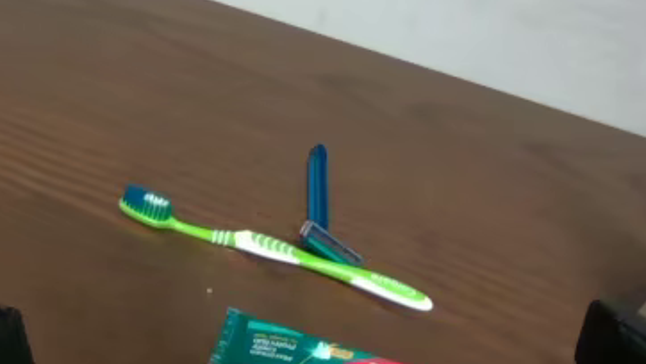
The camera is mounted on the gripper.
- Going straight to the toothbrush @ (145, 206) from the toothpaste @ (263, 350), does the wrist move toward the image's left or right side?
- Left
- If the image were flipped so that left becomes right, which side of the toothpaste @ (263, 350) would the toothbrush @ (145, 206) be on, left or right?
- Right
